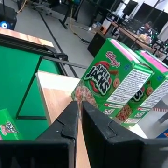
Depth-wise, of the point at column 6, row 99 and the green boxes at column 115, row 82, the nearer is the green boxes at column 115, row 82.
The distance between the lens and the point at column 31, row 104 is 42 centimeters.
The segment joining the green boxes at column 115, row 82 and the point at column 106, row 112 has a length of 5 centimeters.
The distance between the camera and the point at column 160, row 11 comes out to 357 centimeters.
The point at column 80, row 62 sits 314 centimeters from the camera.
The actual distance between the point at column 114, row 71 and the point at column 6, row 99 is close to 31 centimeters.
The image puts the point at column 106, row 112 at a depth of 23 centimeters.
